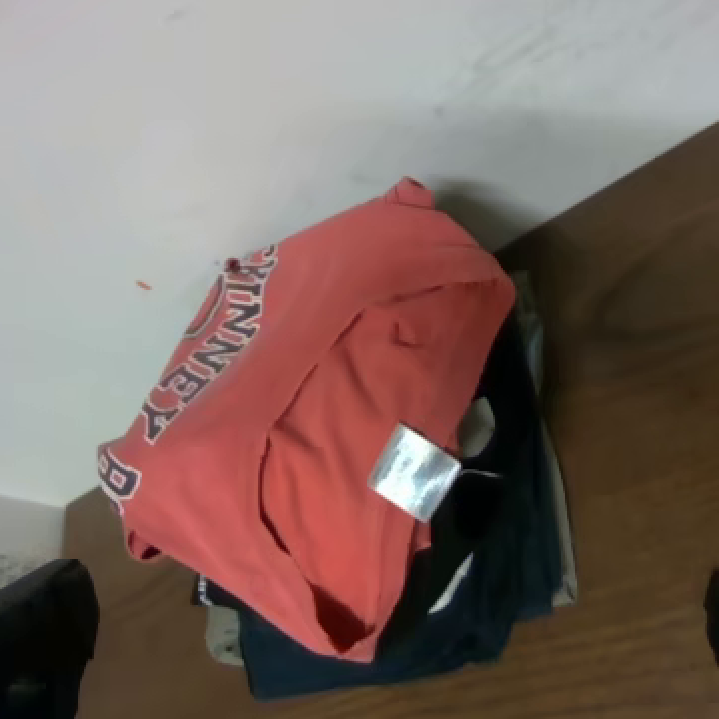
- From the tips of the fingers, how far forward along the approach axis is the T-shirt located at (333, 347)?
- 0.224 meters
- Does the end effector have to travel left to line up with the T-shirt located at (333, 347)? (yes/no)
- yes
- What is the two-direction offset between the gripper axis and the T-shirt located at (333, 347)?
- left 0.034 meters, down 0.066 meters
